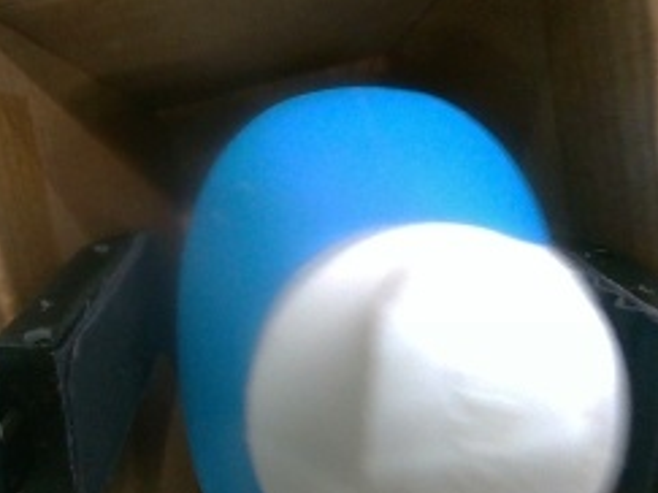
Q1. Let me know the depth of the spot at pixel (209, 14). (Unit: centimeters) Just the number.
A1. 11.5

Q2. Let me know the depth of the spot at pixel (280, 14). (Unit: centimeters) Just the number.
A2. 11.5

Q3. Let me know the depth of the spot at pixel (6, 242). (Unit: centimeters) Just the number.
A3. 8.0

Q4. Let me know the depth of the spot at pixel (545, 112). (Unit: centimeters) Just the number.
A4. 11.2

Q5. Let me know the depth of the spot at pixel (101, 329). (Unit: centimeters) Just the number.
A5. 7.3

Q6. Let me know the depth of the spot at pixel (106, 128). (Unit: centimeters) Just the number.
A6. 13.7

